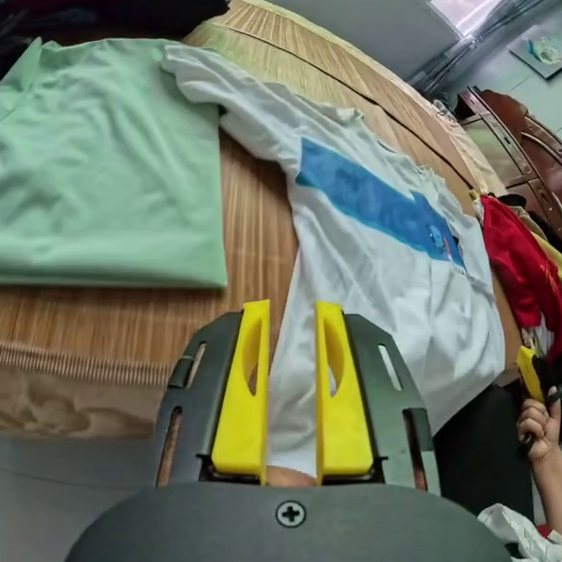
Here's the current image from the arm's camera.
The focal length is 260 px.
Q1. Give me the depth of the spot at pixel 131,383.
A1. Close to 168 millimetres.

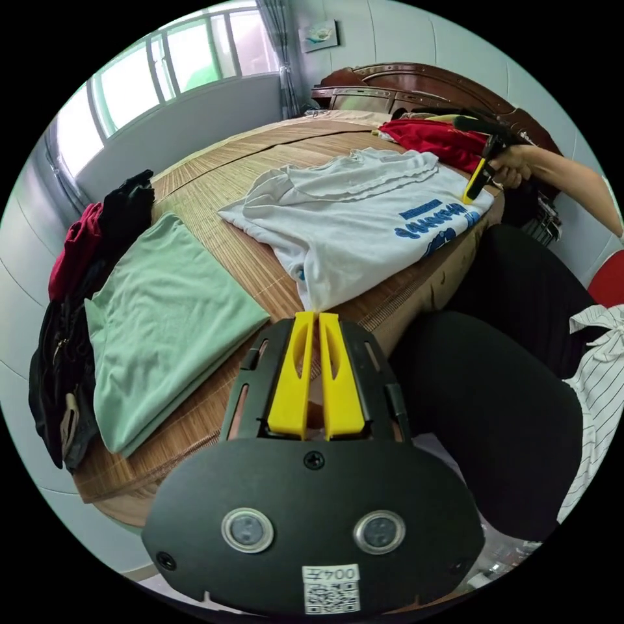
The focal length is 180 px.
Q2. Give me the depth of the spot at pixel 292,288.
A2. Close to 237 millimetres.

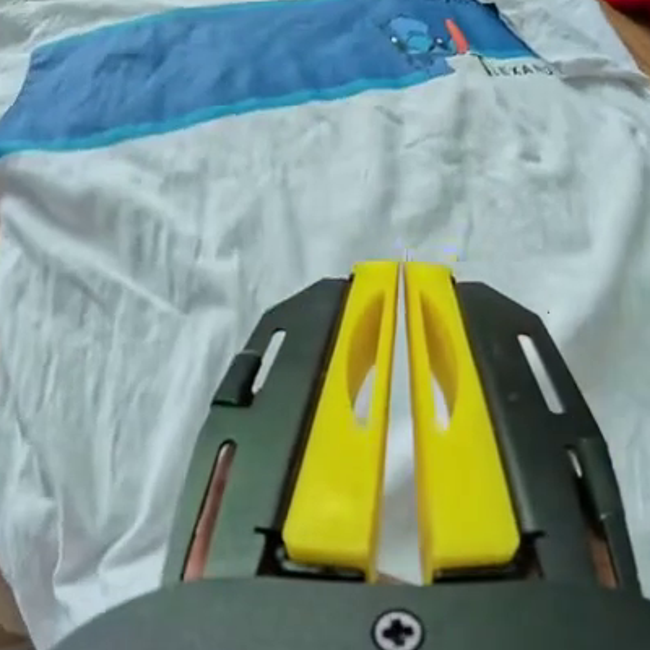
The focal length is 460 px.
Q3. Give me the depth of the spot at pixel 213,34.
A3. Close to 342 millimetres.

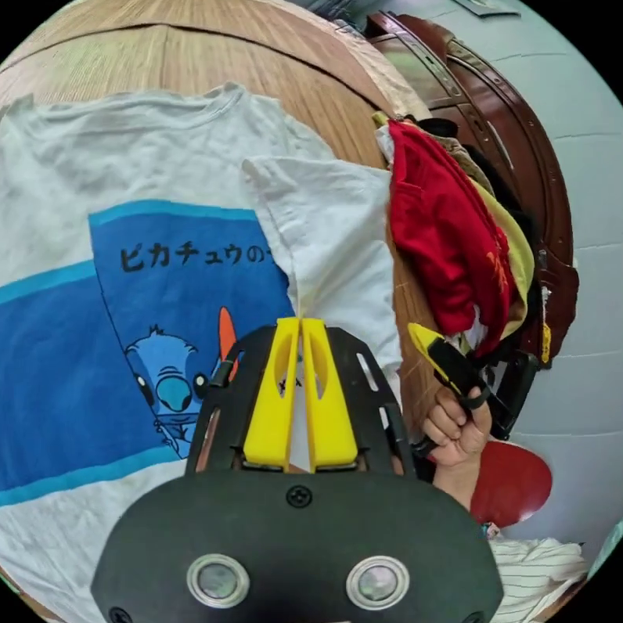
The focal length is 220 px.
Q4. Give me the depth of the spot at pixel 338,206.
A4. Close to 277 millimetres.

